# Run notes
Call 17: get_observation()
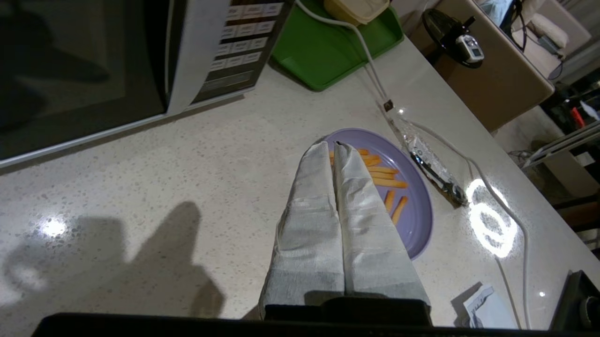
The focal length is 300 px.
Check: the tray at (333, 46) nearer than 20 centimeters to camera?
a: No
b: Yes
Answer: a
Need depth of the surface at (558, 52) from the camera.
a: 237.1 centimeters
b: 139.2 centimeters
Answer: a
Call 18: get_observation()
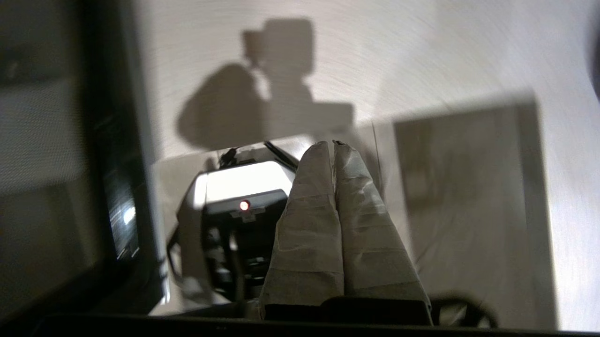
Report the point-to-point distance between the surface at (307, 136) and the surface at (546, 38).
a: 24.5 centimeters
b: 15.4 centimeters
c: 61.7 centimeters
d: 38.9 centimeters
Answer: a
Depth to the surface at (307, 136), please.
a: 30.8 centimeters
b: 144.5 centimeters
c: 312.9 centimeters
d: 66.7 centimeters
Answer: a
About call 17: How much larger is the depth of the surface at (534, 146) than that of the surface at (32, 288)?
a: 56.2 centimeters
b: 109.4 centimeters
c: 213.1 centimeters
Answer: c
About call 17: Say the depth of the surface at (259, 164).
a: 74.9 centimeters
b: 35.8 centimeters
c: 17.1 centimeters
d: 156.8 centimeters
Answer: b
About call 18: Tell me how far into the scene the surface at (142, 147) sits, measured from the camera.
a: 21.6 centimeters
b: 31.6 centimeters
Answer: b
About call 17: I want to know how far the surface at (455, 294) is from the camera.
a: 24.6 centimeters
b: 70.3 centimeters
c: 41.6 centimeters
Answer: c
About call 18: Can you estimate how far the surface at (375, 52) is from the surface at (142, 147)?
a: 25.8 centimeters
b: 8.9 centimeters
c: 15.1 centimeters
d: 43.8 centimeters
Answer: a
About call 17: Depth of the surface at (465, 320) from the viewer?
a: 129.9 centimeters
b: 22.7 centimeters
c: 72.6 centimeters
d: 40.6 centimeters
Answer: d
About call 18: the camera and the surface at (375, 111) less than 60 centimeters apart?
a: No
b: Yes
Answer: b
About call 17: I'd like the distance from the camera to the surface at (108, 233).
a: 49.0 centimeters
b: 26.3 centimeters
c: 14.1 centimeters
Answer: b
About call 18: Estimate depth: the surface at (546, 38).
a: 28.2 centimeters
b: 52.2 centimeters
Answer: a
